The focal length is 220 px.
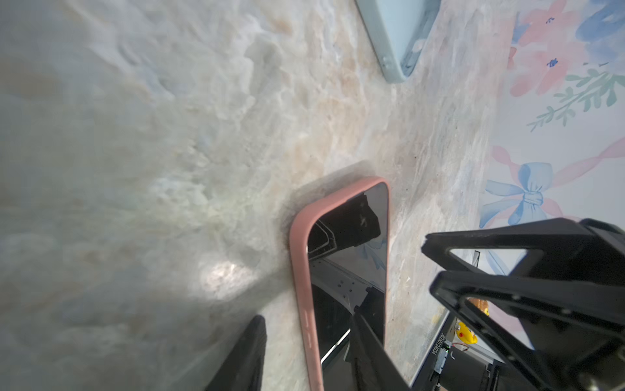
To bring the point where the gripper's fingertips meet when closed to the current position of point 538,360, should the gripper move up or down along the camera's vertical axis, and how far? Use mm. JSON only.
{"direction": "down", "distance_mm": 25}

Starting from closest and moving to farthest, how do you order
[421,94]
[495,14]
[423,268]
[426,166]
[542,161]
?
[421,94] → [426,166] → [423,268] → [495,14] → [542,161]

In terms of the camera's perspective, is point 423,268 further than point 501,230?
Yes

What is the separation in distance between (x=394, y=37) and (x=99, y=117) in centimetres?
14.7

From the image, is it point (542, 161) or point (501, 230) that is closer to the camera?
point (501, 230)

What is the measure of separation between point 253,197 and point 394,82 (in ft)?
0.367

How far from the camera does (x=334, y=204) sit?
0.101 meters

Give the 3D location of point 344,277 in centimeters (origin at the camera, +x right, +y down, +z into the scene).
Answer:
(2.0, 3.9, 12.0)

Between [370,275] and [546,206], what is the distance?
55.0cm

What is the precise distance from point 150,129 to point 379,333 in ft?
0.582

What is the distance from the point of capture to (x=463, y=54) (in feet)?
0.724

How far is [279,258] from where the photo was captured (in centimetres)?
9.9

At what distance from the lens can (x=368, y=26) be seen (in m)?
0.111

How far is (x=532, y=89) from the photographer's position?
1.385ft

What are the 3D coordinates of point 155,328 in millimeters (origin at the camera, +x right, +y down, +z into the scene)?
(-48, 38, 68)

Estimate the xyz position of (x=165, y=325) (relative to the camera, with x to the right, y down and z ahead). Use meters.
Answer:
(-0.046, 0.038, 0.070)

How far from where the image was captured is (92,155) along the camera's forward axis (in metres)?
0.052

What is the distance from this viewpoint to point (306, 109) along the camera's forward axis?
0.094m

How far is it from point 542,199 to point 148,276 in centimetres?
66.1

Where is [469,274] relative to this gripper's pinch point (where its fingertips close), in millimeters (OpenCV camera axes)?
(83, -16, 16)

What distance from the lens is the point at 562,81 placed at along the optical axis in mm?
395

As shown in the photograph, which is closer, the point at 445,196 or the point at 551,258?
the point at 551,258

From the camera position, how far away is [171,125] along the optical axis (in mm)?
62

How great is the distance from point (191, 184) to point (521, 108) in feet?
2.038

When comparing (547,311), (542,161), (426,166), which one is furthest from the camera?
(542,161)

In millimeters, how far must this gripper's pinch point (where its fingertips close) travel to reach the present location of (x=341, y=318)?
40

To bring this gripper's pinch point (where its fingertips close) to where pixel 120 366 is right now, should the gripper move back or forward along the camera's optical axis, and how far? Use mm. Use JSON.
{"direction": "back", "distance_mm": 30}
